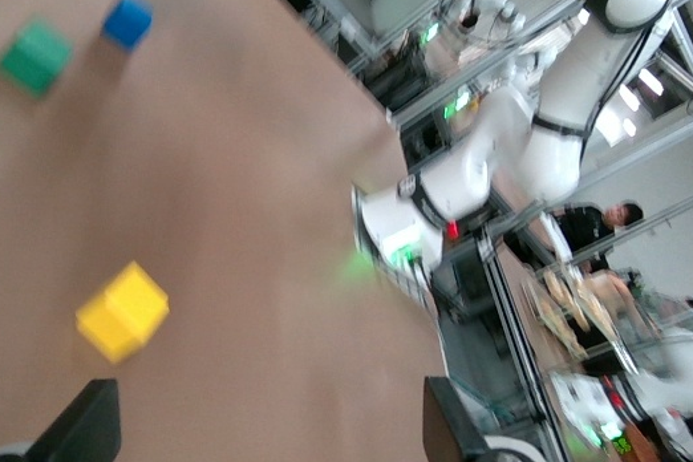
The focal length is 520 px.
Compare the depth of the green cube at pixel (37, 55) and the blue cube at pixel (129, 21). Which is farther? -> The blue cube.
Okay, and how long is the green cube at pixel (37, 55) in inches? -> 2.9 inches.
